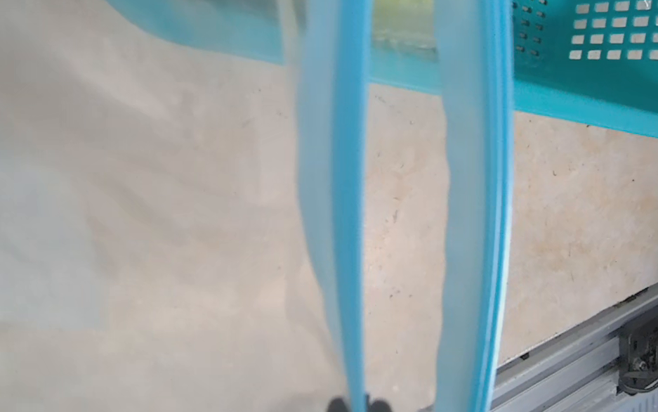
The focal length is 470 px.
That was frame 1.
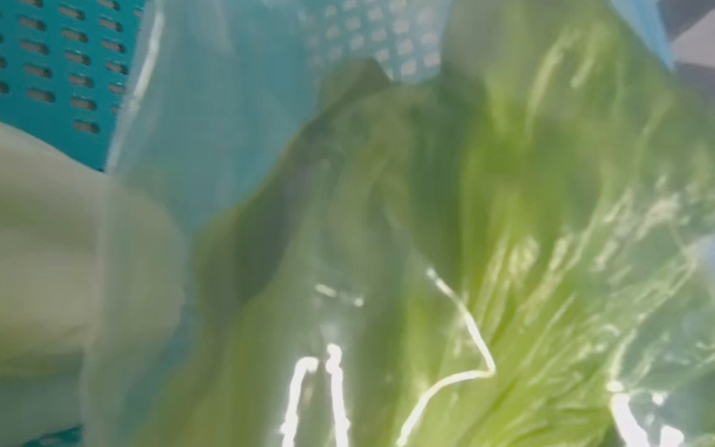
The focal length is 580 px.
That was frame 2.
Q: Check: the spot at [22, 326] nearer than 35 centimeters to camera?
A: yes
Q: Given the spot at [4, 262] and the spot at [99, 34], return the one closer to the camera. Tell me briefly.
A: Pretty sure it's the spot at [4, 262].
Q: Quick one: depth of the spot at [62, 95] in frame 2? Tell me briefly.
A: Its depth is about 25.5 centimeters.
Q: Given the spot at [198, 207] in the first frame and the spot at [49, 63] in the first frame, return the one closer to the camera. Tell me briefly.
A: The closer one is the spot at [49, 63] in the first frame.
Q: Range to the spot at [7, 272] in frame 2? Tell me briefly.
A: Its depth is about 15.3 centimeters.
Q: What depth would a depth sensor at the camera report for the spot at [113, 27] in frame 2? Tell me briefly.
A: Somewhere near 27.7 centimeters.
